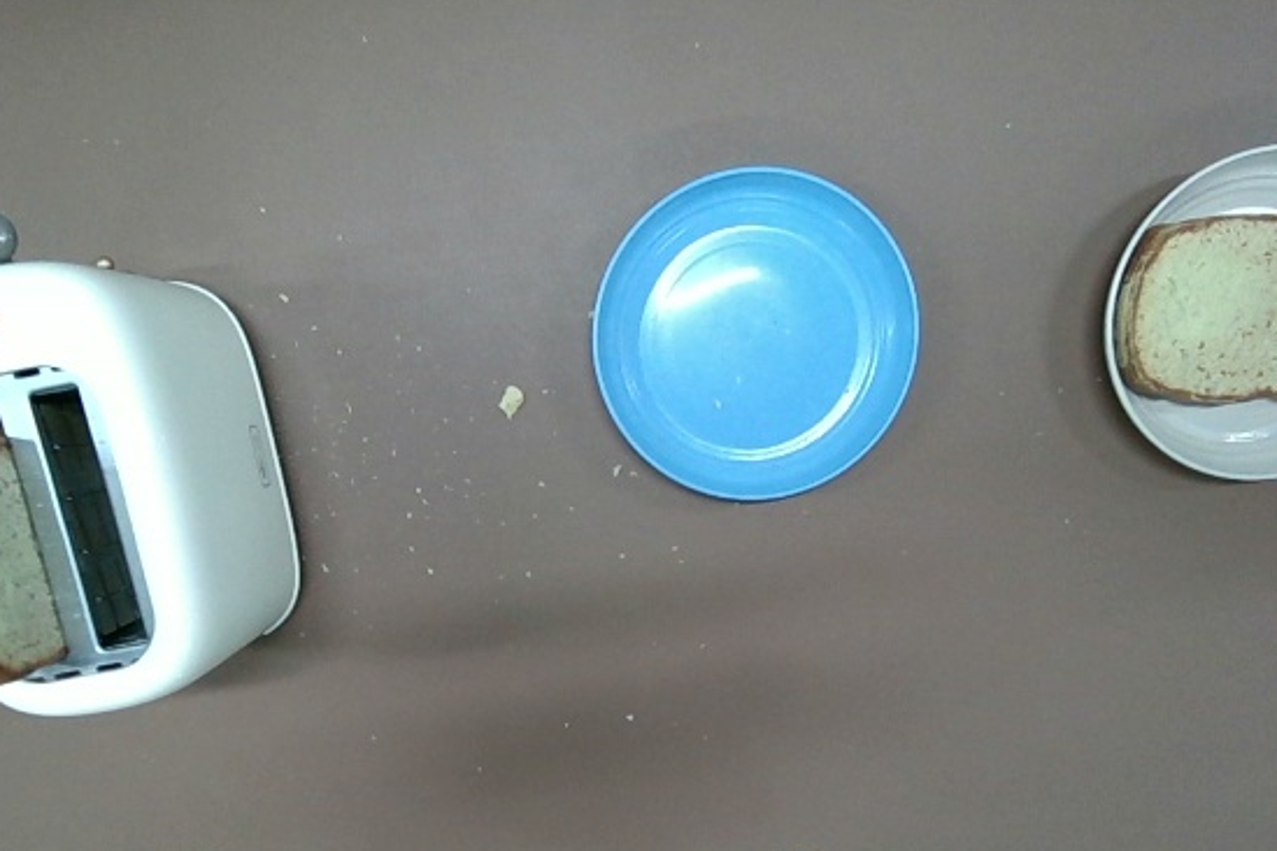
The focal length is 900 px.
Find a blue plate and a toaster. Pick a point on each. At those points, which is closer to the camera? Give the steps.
Blue plate: pixel (757, 315), depth ≈ 56.2 cm
Toaster: pixel (115, 375), depth ≈ 42.3 cm
Comparison: 42.3 < 56.2
Closer: toaster
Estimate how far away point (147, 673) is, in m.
0.444
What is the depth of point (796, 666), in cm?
60.8
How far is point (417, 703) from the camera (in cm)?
61.7
